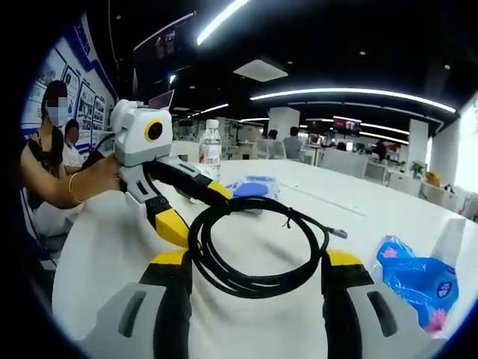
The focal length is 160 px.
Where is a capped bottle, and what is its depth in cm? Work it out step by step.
Location: (210, 149)
Edges: (198, 148), (221, 150)
Span in pixels = √((221 − 198)² + (150 − 148)²) = 23 px
True span ≈ 5.9 cm
Depth = focal length × true span / span in pixels = 160 × 5.9 / 23 = 41.0 cm
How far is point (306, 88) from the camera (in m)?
3.830
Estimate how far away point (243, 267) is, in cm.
17.0
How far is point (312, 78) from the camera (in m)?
3.337
